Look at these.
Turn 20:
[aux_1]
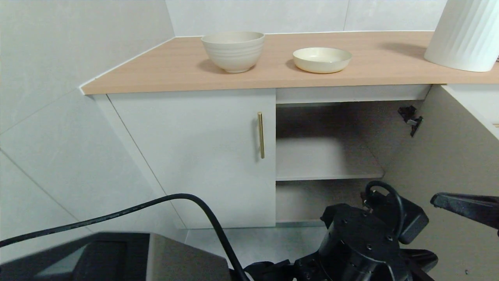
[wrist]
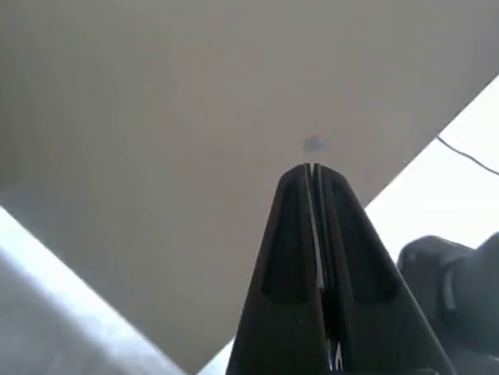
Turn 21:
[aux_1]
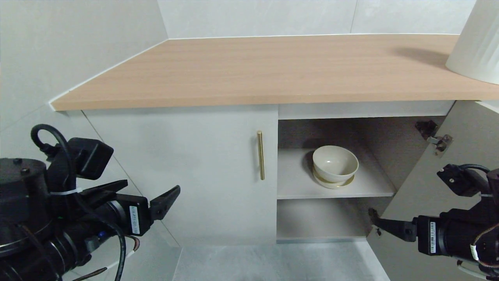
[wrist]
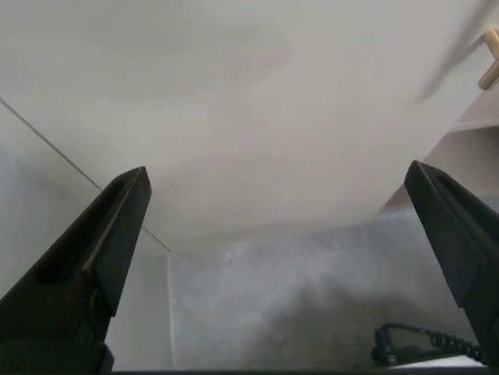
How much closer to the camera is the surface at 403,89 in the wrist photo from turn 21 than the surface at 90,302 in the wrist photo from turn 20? 359 millimetres
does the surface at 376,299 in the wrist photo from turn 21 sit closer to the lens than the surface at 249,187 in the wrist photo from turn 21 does Nope
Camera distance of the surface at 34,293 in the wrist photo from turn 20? About 617 millimetres
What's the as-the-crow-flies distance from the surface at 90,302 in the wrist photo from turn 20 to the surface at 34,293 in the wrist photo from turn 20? About 78 millimetres
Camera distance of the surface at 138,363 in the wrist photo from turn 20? About 616 millimetres
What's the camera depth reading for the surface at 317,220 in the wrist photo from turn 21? About 585 millimetres
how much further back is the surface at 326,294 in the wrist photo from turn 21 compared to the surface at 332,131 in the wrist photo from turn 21 About 386 millimetres
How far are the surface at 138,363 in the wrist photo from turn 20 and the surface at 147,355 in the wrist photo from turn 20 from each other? About 16 millimetres
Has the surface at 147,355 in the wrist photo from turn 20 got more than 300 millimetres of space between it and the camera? Yep
